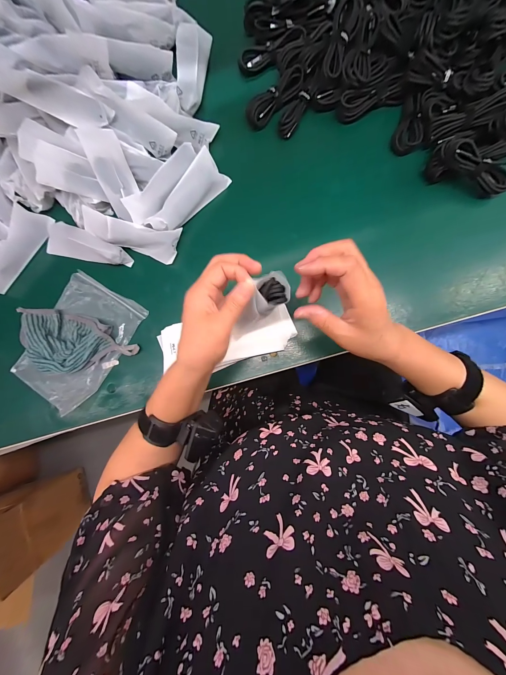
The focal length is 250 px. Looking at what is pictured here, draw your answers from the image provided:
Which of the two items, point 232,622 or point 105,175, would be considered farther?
point 105,175

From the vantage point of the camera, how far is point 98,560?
205mm

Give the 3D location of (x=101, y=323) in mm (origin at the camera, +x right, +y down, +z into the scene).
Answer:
(-247, -22, 406)

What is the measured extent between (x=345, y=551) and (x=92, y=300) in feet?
1.530

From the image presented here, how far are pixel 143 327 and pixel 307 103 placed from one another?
44.7 cm

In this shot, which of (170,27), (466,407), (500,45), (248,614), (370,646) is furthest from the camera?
(170,27)

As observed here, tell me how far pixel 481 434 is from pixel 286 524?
24.4 centimetres

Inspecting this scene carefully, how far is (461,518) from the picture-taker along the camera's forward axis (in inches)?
7.19

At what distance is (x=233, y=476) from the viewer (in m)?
0.236

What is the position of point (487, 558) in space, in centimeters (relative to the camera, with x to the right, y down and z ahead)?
(15.2, 14.3, 16.1)

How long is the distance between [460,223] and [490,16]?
0.826ft

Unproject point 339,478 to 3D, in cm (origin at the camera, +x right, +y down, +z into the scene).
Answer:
(7.4, 12.0, 21.3)

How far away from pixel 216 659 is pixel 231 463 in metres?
0.127

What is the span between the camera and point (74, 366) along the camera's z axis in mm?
401

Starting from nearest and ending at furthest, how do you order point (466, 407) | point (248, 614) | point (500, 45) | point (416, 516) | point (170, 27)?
1. point (248, 614)
2. point (416, 516)
3. point (466, 407)
4. point (500, 45)
5. point (170, 27)

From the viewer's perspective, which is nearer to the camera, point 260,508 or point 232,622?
point 232,622

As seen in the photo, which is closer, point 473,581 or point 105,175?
point 473,581

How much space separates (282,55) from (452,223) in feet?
1.244

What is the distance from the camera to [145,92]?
40.5 centimetres

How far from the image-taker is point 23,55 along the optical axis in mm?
386

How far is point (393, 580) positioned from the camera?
0.142 meters

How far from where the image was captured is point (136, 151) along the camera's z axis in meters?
0.408

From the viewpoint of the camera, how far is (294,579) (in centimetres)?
14.8
